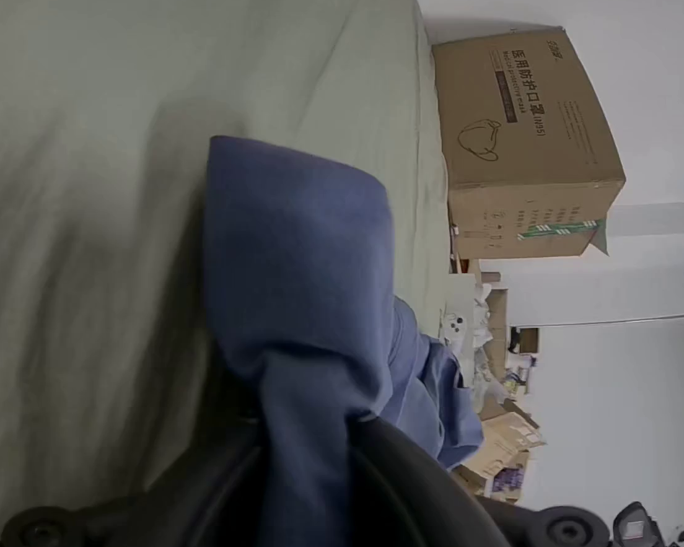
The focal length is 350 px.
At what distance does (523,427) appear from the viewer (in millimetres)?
1311

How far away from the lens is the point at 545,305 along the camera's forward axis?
9.581 ft

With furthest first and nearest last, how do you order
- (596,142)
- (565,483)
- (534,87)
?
(565,483), (534,87), (596,142)

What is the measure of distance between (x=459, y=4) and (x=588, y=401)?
3203 millimetres

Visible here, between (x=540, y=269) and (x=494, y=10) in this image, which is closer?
(x=494, y=10)

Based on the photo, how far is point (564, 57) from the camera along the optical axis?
2.724 feet

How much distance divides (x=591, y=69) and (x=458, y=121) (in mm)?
713

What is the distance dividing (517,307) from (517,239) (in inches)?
87.69

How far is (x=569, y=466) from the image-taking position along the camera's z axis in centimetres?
245.7

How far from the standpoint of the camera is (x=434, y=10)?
887 mm

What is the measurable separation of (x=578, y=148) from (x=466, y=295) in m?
0.49

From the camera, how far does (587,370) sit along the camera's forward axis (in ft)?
8.69

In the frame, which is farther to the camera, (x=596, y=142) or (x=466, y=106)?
(x=466, y=106)

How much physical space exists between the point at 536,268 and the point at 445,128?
2566 mm

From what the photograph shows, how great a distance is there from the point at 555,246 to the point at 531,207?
1.085 ft

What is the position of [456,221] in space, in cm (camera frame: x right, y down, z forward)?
(34.2, -15.0, 101.0)

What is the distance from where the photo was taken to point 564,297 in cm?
287.4

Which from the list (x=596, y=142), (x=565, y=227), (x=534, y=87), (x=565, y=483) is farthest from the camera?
(x=565, y=483)

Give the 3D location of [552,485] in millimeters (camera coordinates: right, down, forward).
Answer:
(1913, 1905, 2453)

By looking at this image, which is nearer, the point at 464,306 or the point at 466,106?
the point at 464,306

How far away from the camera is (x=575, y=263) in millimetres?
2797

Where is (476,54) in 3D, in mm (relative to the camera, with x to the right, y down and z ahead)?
(453, -693, 948)

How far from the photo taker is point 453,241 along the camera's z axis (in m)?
1.13
